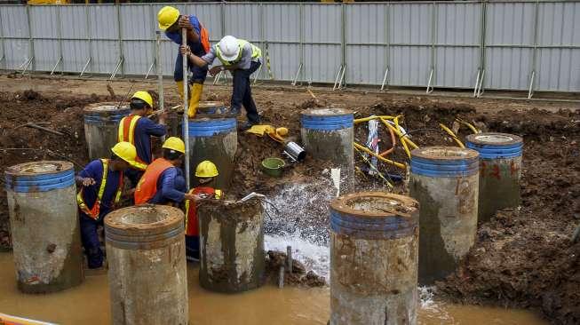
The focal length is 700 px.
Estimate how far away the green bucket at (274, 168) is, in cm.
1025.8
